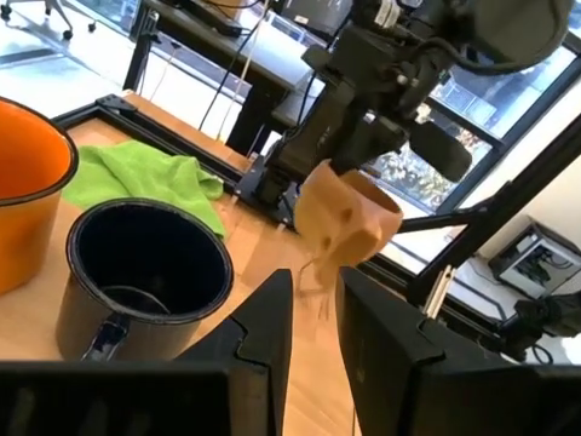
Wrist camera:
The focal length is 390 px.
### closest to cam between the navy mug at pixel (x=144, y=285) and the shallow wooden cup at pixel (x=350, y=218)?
The navy mug

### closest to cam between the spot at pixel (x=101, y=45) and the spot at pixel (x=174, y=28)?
The spot at pixel (x=174, y=28)

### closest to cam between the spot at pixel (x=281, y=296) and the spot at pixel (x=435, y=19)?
The spot at pixel (x=281, y=296)

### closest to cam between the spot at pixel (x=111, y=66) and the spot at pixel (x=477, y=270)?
The spot at pixel (x=111, y=66)

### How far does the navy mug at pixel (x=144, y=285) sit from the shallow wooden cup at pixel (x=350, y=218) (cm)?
19.7 cm

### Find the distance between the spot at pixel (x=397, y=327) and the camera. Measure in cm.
7.1 cm

